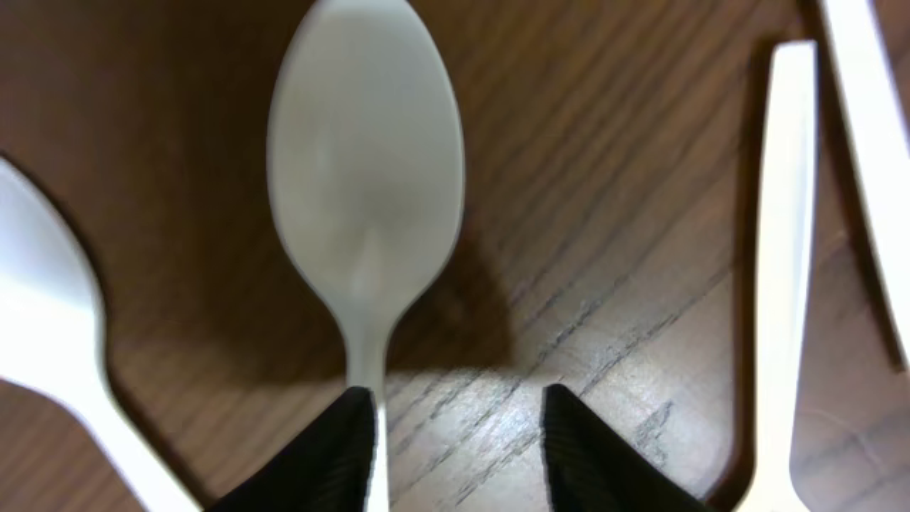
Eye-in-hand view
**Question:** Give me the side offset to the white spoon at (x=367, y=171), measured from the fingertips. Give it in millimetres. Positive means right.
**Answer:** -18

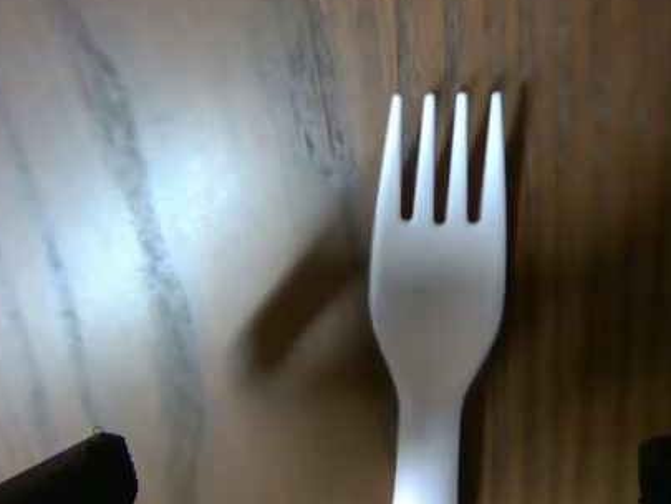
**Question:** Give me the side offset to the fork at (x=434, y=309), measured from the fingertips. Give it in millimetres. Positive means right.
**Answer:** 13

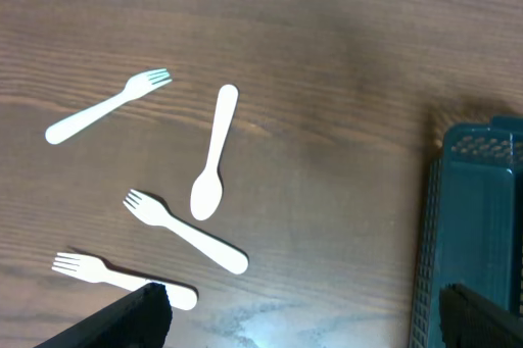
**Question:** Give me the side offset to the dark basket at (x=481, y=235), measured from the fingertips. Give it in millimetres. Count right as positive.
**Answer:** 203

